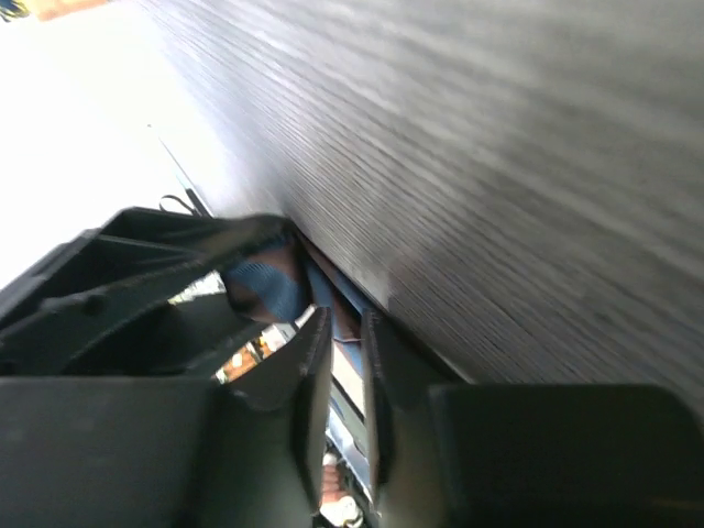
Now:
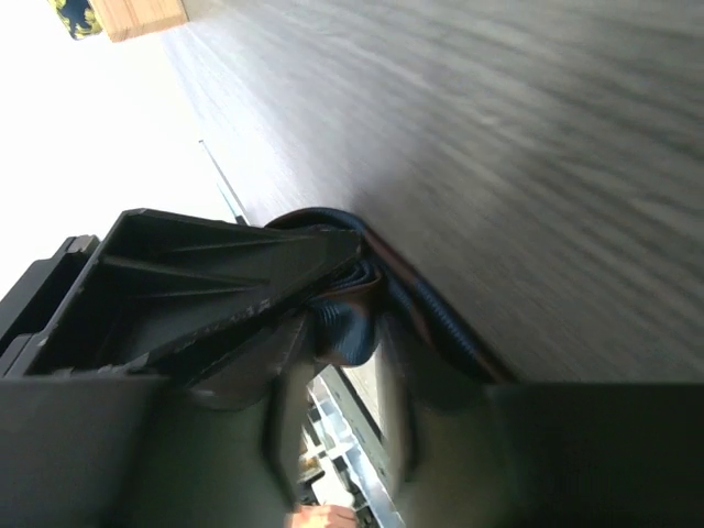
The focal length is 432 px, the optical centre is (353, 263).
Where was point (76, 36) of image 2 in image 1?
[8, 19]
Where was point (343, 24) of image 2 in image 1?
out of view
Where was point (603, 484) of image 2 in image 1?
on the gripper
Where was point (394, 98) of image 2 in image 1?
[207, 24]
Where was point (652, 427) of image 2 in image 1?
on the gripper
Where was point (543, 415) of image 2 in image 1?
on the gripper
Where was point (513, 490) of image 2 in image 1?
on the gripper
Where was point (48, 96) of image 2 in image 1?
out of view
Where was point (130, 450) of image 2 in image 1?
on the gripper
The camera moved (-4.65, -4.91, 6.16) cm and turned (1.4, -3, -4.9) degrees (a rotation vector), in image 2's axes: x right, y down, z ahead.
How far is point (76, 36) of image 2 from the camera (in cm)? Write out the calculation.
Same point in image 1: (8, 19)
Lens distortion: small
With the camera's turn undone = (8, 19) rotated by (-1.4, 3, 4.9) degrees = (68, 15)
Disparity in y = 15 - 36 = -21 px
Pixels from centre = 15 - 263 = -248 px
Depth = (focal length × move down - pixels from centre × move ahead) / disparity = (432 × (-4.91) - (-248) × 6.16) / (-21) = (-2121.12 - (-1527.68)) / (-21) = -593.44 / (-21) = 28.3 cm
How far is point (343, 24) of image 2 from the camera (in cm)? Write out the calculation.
Same point in image 1: out of view, so can't triangulate
Estimated depth ≈ 10.2 cm
